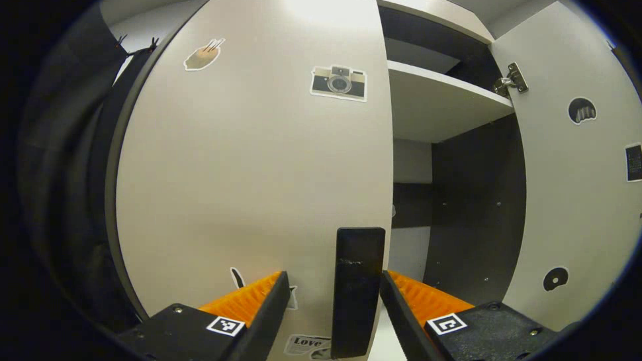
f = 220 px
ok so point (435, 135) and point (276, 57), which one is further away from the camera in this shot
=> Point (435, 135)
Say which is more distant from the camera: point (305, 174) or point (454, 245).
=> Point (454, 245)
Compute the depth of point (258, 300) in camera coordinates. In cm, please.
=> 10.1 centimeters
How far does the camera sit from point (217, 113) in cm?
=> 14.6 centimeters
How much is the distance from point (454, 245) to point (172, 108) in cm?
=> 53.6 centimeters
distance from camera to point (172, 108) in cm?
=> 14.2 centimeters
